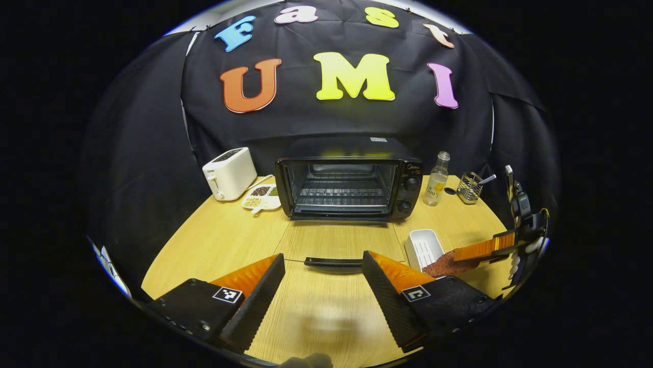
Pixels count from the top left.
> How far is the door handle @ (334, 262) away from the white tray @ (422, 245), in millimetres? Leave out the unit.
218
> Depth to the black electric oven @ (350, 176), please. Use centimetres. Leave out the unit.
57.0
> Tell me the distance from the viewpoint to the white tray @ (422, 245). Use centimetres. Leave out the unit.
31.6
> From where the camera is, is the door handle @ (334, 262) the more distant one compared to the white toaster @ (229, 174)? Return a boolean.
False
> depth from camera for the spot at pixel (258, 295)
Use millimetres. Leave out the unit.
75
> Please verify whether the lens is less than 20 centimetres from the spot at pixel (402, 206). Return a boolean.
False
